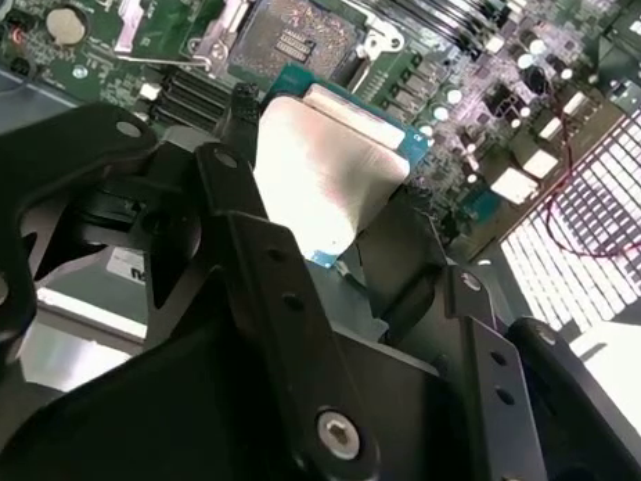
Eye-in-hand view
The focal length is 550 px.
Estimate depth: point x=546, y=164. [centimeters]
~31.9 centimeters

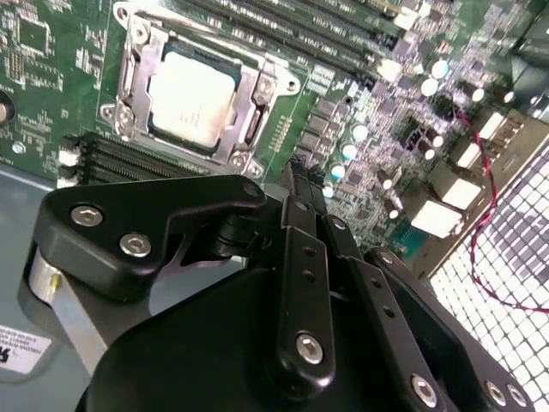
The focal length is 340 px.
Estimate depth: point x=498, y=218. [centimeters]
~16.7 centimeters

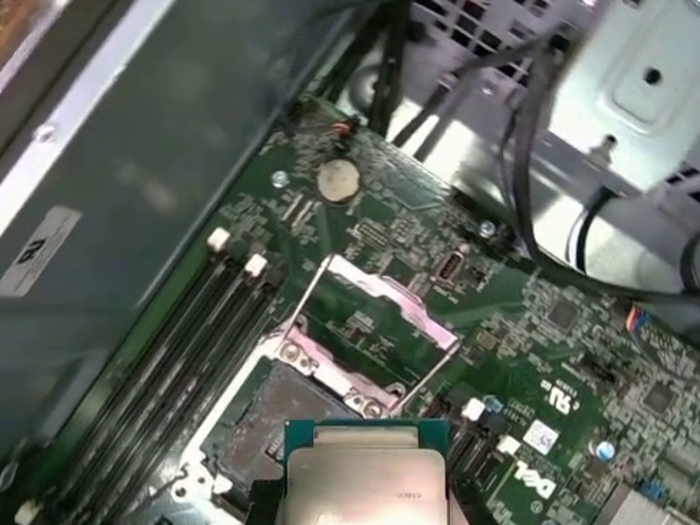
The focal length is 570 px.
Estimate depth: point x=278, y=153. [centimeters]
~27.5 centimeters

